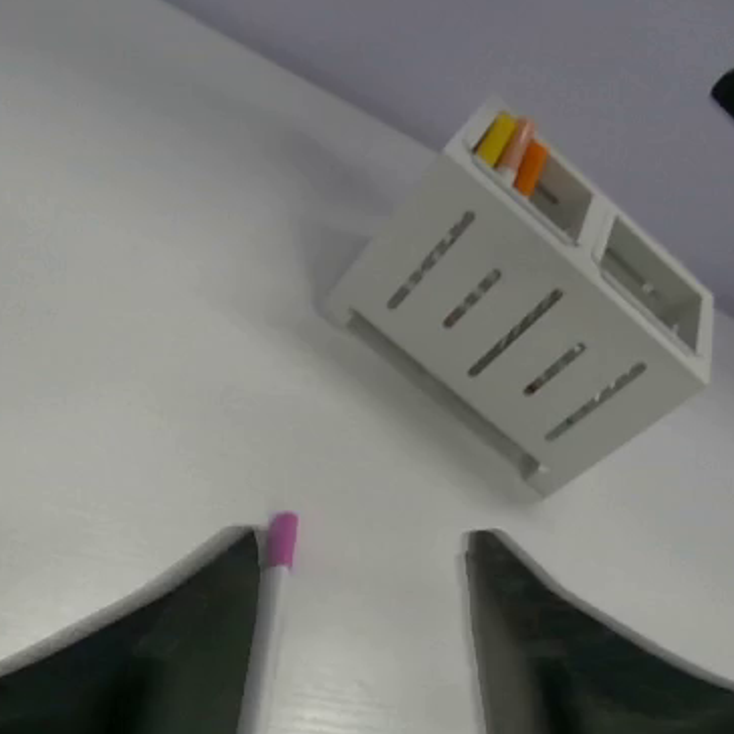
The magenta-capped pen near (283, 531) is positioned to the gripper's left.
The along-axis distance from the fingertips to the magenta-capped pen works out to 12.6 cm.
